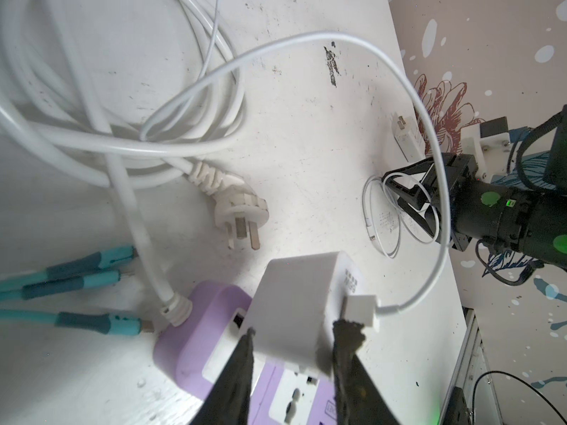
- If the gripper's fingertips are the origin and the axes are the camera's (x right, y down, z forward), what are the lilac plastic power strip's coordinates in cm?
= (-4.7, 1.3, 1.7)
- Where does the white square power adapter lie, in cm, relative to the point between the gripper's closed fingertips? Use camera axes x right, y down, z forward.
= (0.6, -1.1, 1.5)
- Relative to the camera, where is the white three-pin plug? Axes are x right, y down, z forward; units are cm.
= (-3.0, 0.4, 14.9)
